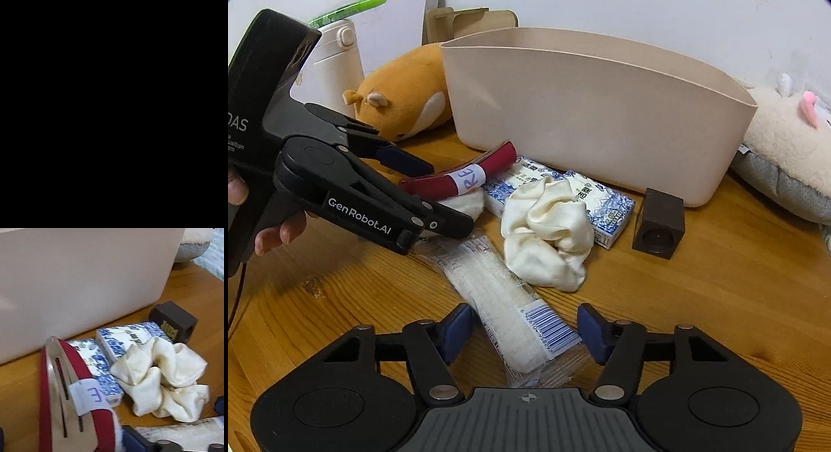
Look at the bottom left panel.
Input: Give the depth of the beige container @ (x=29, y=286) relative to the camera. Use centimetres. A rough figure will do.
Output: 15 cm
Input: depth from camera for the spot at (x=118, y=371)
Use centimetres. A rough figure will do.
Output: 18 cm
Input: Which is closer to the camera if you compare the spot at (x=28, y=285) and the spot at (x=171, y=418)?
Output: the spot at (x=28, y=285)
